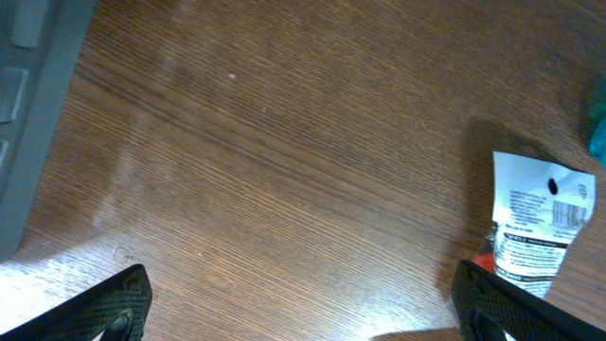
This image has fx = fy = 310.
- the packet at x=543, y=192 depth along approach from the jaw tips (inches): 3
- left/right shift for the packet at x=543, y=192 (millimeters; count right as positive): +135
